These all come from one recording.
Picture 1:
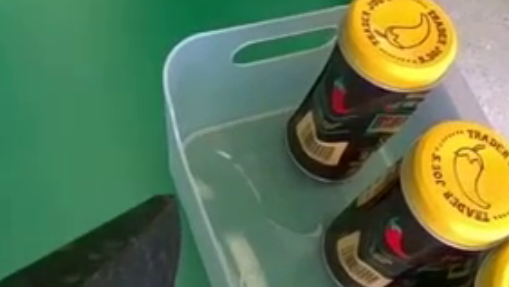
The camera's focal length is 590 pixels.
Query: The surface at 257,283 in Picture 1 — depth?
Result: 29.8 centimeters
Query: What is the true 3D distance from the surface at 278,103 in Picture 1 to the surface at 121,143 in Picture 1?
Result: 8.8 centimeters
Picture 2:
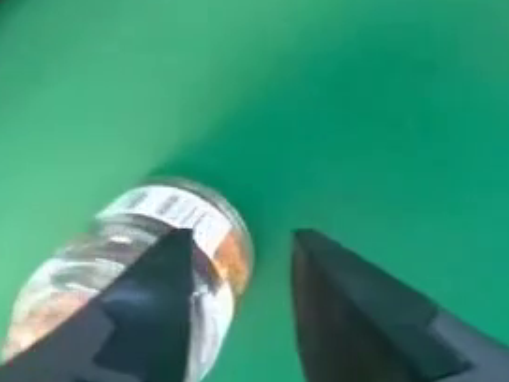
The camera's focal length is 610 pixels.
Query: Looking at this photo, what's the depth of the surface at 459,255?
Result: 14.9 centimeters
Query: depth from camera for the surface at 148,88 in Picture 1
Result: 33.4 centimeters
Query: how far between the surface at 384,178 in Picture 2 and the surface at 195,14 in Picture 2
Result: 5.9 centimeters
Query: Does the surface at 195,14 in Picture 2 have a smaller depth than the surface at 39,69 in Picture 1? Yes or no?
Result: Yes
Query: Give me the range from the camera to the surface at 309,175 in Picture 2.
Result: 14.9 centimeters
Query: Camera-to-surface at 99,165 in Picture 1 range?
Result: 31.0 centimeters
